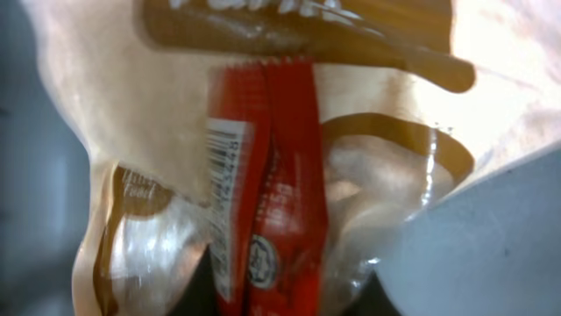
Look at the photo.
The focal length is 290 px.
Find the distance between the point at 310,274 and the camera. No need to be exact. approx. 7 cm
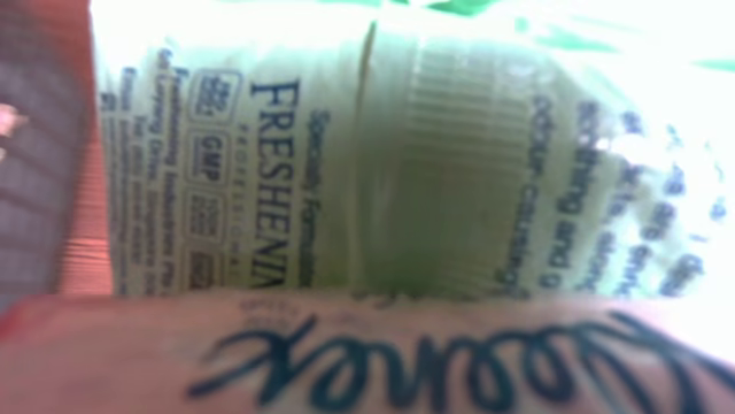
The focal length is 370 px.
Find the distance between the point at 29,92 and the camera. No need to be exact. approx. 33 cm
